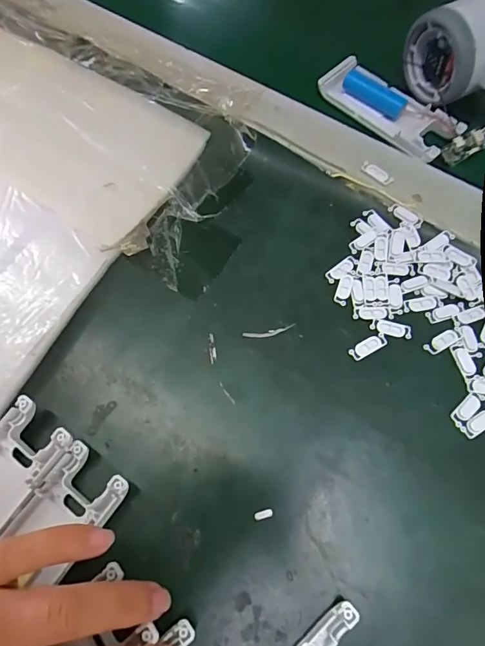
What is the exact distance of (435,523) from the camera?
22.1 centimetres

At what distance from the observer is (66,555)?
17.9 cm

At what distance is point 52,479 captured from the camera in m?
0.228

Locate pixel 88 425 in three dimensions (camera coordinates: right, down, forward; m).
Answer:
(-0.089, 0.060, 0.248)

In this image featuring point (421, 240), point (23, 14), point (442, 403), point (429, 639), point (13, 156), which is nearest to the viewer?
point (429, 639)

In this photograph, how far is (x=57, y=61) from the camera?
335 millimetres

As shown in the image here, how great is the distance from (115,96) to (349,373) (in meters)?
0.268

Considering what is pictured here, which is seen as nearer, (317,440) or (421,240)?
(317,440)

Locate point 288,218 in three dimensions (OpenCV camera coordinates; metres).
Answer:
(0.032, -0.071, 0.293)

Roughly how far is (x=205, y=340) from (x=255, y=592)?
13.6 centimetres

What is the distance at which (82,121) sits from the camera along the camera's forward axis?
31.7 cm

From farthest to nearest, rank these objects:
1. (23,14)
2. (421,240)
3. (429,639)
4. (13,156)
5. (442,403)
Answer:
(23,14), (13,156), (421,240), (442,403), (429,639)

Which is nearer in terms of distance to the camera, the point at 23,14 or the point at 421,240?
the point at 421,240

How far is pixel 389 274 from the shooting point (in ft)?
0.886

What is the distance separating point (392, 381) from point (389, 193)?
129 millimetres

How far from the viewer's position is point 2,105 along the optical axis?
33.0 cm

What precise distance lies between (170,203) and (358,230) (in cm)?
12.9

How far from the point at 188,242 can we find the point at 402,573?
22.6 centimetres

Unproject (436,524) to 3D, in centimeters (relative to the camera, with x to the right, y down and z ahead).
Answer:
(10.0, 10.4, 22.1)

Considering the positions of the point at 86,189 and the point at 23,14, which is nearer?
the point at 86,189

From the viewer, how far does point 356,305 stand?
0.865 ft

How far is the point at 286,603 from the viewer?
209 mm

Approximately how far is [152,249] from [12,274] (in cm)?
8.9
